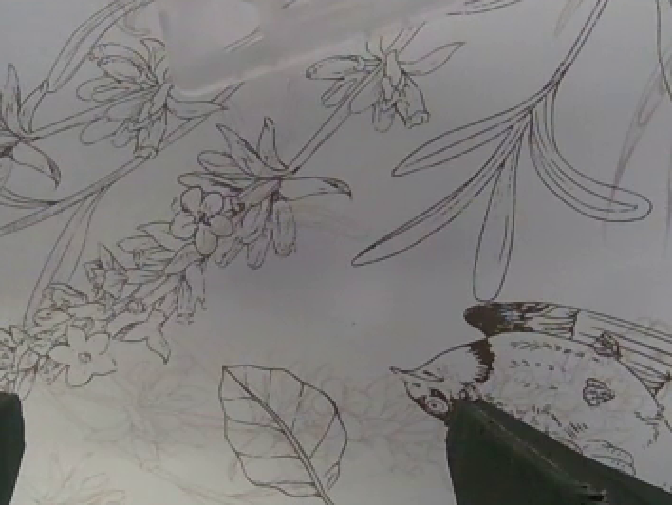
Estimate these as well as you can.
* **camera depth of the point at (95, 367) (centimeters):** 22
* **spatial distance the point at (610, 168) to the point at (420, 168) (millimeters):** 52
